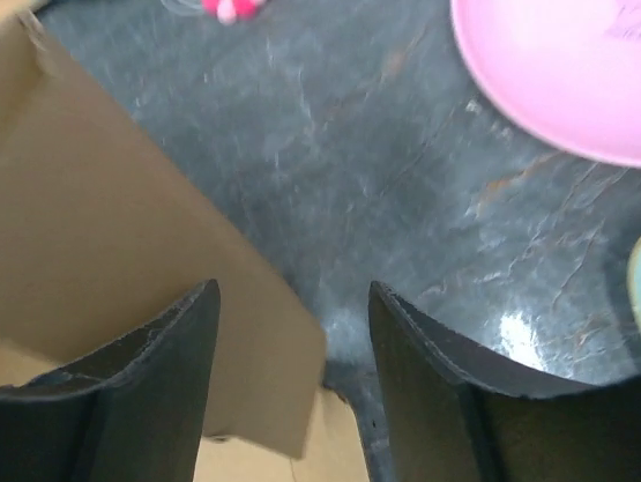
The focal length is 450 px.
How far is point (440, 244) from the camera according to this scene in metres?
0.260

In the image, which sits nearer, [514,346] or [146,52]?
[514,346]

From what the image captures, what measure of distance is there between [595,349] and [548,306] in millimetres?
29

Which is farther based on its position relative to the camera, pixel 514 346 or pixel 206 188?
pixel 206 188

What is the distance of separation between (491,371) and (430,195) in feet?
0.641

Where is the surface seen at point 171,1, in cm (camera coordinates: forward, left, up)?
(33.6, 11.5, 18.5)

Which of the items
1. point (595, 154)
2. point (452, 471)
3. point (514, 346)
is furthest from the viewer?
point (514, 346)

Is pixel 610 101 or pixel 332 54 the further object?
pixel 332 54

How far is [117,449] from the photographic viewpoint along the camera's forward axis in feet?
0.215

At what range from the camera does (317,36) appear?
29.6 cm

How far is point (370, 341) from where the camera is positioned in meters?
0.266

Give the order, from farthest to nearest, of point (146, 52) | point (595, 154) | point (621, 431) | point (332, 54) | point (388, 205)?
point (146, 52) > point (332, 54) > point (388, 205) > point (595, 154) > point (621, 431)

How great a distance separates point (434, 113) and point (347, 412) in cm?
18.1

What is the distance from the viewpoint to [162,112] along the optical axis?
12.92 inches

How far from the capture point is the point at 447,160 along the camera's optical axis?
0.263 meters

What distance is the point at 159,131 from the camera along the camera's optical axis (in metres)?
0.327

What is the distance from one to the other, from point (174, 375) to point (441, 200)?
0.201 metres

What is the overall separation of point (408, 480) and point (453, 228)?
176 mm

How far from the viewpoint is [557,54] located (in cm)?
24.5

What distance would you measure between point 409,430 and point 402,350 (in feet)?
0.056

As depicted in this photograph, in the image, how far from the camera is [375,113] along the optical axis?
0.914ft

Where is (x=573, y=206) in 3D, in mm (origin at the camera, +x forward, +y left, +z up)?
(242, -133, 18)

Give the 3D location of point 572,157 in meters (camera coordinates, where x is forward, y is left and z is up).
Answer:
(0.244, -0.134, 0.044)
